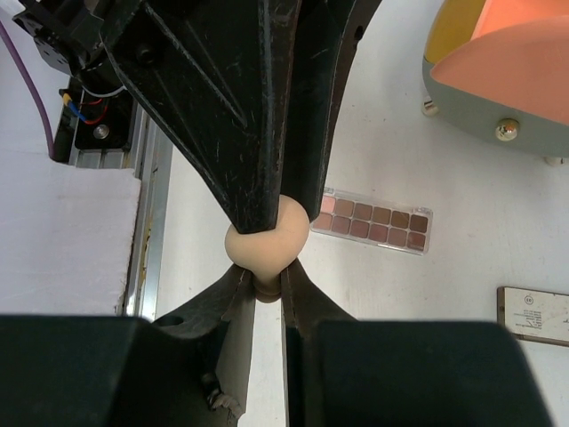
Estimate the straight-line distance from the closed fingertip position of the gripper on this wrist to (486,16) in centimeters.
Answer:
21.6

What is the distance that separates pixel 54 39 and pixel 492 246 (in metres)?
0.50

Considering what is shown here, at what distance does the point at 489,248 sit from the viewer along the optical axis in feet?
1.25

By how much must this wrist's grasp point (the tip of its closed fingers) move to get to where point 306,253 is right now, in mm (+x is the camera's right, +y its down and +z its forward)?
(30, 22, 240)

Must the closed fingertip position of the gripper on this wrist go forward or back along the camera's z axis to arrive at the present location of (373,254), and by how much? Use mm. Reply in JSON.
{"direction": "forward", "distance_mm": 236}

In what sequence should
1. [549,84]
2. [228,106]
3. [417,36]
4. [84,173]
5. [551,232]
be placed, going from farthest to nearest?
[417,36]
[84,173]
[551,232]
[549,84]
[228,106]

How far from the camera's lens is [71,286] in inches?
15.30

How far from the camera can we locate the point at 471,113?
370mm

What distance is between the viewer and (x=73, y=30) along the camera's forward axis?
1.102ft

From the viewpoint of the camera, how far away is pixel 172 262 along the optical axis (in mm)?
394

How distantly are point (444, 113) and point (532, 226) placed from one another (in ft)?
0.53

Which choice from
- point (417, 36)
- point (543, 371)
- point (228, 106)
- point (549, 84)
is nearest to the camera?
point (228, 106)

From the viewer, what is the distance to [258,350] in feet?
1.19

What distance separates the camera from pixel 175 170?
42.6 cm

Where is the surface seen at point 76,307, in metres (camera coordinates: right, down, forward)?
(-0.230, 0.098, 0.382)

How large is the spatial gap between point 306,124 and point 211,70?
4.1cm

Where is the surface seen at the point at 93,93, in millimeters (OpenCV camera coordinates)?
(-241, -157, 434)

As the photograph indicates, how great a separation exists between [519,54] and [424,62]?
0.16m

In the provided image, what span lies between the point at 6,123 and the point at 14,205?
124 millimetres

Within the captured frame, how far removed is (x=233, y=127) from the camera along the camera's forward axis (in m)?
0.11

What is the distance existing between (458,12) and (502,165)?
199 millimetres

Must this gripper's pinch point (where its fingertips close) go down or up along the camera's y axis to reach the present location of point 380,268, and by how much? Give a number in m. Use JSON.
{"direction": "down", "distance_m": 0.037}

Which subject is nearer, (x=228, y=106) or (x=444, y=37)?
(x=228, y=106)

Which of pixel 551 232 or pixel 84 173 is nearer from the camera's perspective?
pixel 551 232

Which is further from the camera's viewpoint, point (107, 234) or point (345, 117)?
point (345, 117)

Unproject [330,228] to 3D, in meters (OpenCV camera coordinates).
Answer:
(0.051, 0.011, 0.393)

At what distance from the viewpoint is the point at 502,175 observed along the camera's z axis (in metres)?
0.40
